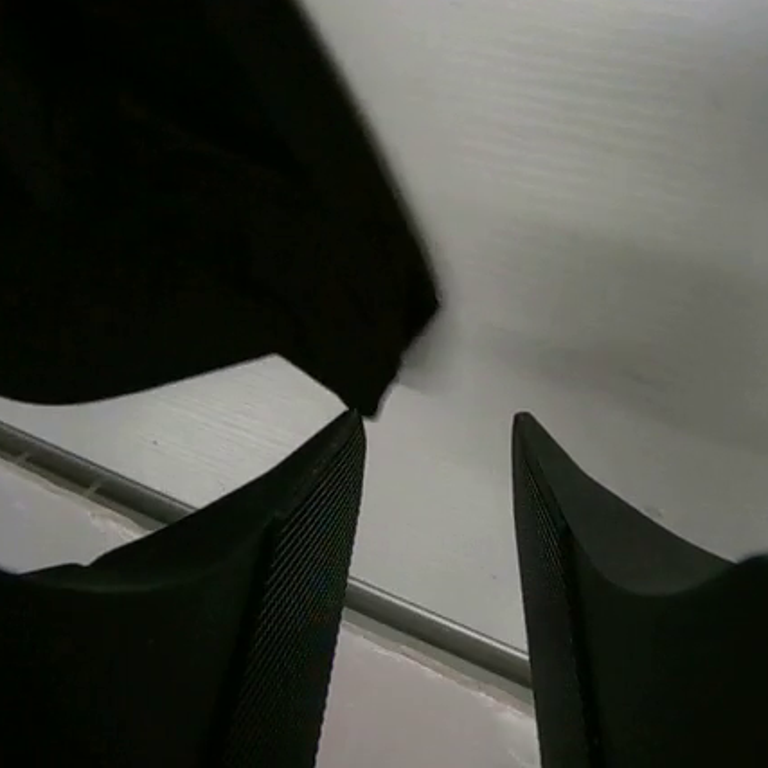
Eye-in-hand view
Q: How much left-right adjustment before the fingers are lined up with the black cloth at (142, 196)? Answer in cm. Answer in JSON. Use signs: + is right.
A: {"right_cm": -10.0}
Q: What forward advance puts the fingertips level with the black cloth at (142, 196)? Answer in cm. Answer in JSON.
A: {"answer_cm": 10.2}
